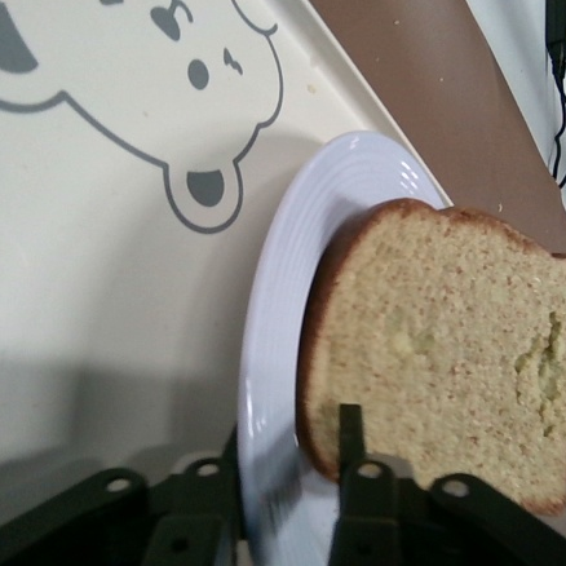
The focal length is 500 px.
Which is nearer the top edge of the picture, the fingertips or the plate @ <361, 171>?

the plate @ <361, 171>

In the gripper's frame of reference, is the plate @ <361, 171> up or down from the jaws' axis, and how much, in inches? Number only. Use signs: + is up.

3.7

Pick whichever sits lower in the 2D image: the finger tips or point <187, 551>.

point <187, 551>

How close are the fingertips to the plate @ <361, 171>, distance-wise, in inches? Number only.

4.0

